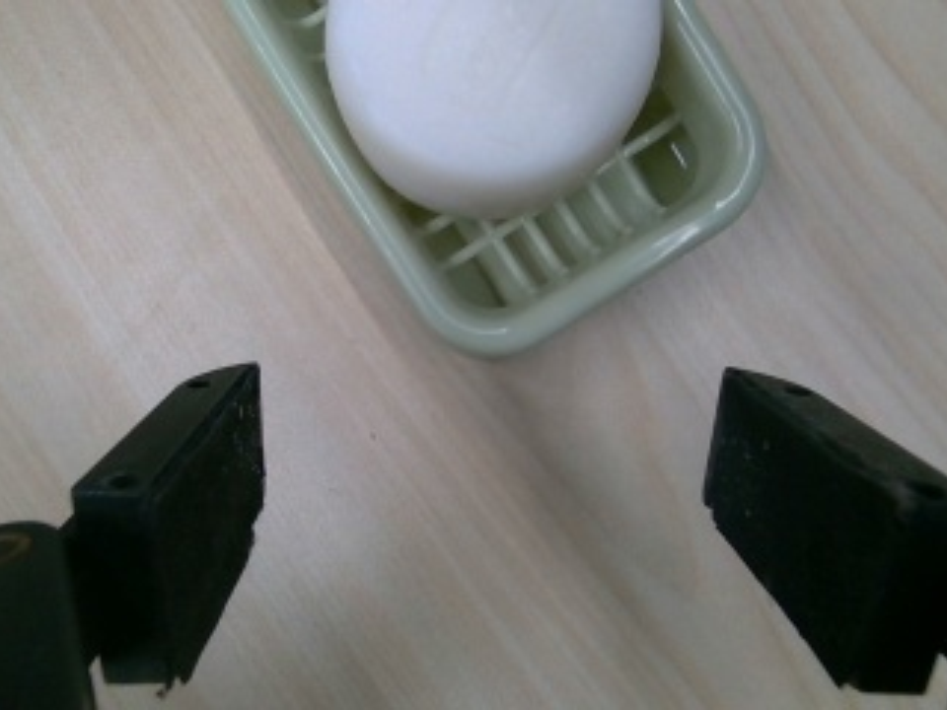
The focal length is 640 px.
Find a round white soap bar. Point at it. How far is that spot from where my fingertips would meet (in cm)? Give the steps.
Where the fingertips would meet: at (472, 404), depth ≈ 11.2 cm
Round white soap bar: at (489, 90), depth ≈ 11.9 cm
Ahead = object depth - fingertip depth = 11.9 - 11.2 = 0.7 cm
Right of the fingertips ≈ 0.4 cm
Down from the fingertips ≈ -5.8 cm
Total distance = √(ahead² + right² + down²) = √(0.7² + 0.4² + (-5.8)²) = 5.9 cm
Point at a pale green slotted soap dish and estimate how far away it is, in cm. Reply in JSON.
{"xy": [507, 276], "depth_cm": 16.6}
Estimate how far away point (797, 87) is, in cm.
16.2
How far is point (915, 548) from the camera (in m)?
0.064
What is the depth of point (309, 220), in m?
0.172
